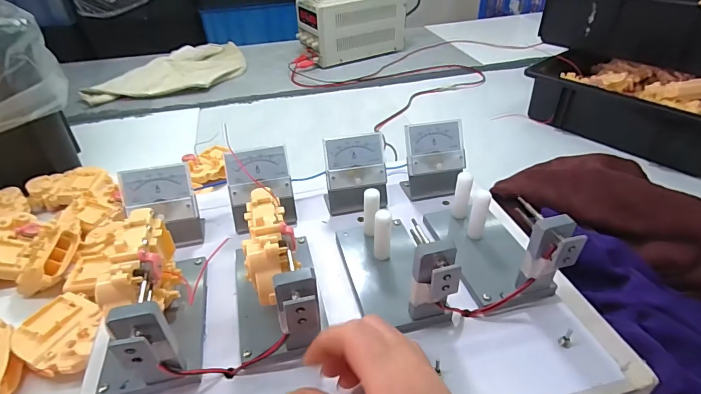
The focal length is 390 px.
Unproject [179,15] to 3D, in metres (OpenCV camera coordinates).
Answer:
(-0.808, -0.858, 1.802)

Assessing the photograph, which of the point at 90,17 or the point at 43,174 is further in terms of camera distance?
the point at 90,17

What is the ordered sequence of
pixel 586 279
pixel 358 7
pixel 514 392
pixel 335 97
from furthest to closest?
pixel 358 7 > pixel 335 97 > pixel 586 279 > pixel 514 392

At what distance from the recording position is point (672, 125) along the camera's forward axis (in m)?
0.565

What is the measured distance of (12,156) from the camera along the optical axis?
0.510m

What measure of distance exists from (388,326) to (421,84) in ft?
2.383

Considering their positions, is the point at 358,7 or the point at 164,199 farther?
the point at 358,7

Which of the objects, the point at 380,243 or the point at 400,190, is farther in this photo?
the point at 400,190

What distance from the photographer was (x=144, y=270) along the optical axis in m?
0.267

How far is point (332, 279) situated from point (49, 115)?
49.3 centimetres

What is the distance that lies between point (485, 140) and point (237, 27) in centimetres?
160.6

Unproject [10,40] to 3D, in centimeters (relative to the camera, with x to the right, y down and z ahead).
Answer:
(-41.5, -19.1, 46.2)

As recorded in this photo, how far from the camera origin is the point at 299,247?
0.378m

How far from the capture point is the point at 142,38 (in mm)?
1751

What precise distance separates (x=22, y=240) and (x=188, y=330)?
1.355 ft

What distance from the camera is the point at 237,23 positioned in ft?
6.153

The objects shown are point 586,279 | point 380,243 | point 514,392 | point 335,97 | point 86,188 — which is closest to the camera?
point 514,392

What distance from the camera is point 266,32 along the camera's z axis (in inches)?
77.24

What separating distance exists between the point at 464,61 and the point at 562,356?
33.98 inches

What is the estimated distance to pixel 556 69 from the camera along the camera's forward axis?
0.743m

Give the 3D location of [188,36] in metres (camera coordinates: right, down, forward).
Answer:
(-0.784, -0.778, 1.857)

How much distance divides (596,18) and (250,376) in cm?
80.3

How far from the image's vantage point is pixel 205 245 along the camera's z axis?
15.45 inches
